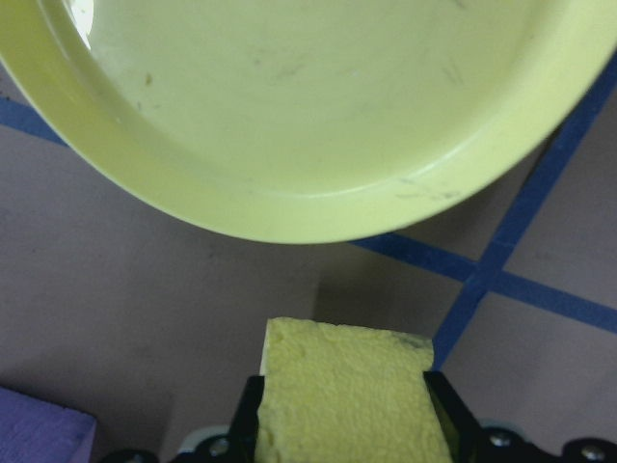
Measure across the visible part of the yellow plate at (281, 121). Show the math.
Physical size ≈ 15.1 cm
Edges: (48, 121), (557, 121)
Apparent size = 557 − 48 = 509 px
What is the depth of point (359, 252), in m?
0.172
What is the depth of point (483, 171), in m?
0.138
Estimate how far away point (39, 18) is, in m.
0.133
